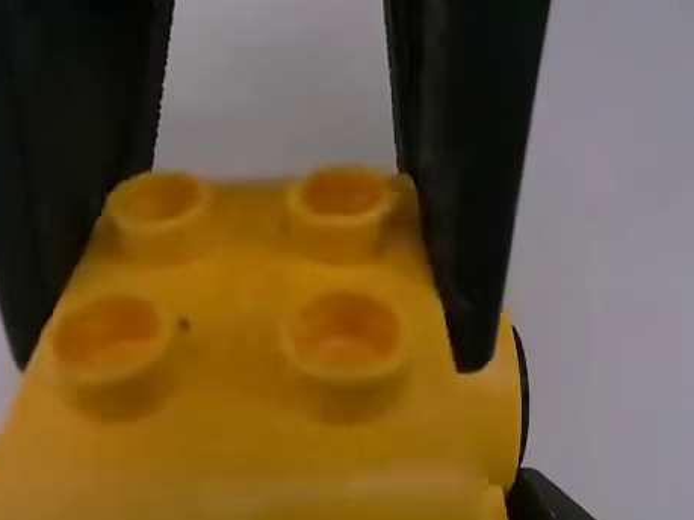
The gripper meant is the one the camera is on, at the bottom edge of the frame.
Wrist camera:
In the wrist camera, up or down from the end effector centerline, how far is the yellow block? Report lengths in meters.
Up: 0.046m.

To get my fingers lined up with the yellow block, which way and how far do I move sideways? Report lengths in meters.
Left: 0.004m.

